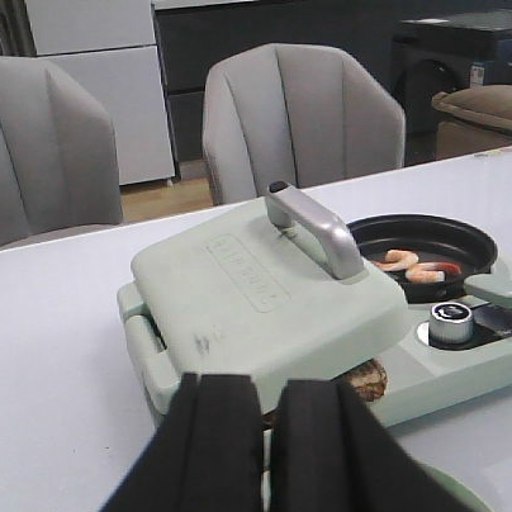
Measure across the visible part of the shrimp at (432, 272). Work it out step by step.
True span: about 5.2 cm
Opposite edges: (406, 272), (460, 272)
Span in pixels = 460 - 406 = 54 px
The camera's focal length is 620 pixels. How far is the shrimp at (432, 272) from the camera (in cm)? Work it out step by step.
Distance = focal length * true span / span in pixels = 620 * 5.2 / 54 = 59.7 cm
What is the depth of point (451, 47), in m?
2.189
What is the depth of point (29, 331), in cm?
67.1
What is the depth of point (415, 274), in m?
0.591
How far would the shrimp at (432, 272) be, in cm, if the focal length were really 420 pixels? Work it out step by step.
Distance = focal length * true span / span in pixels = 420 * 5.2 / 54 = 40.4 cm
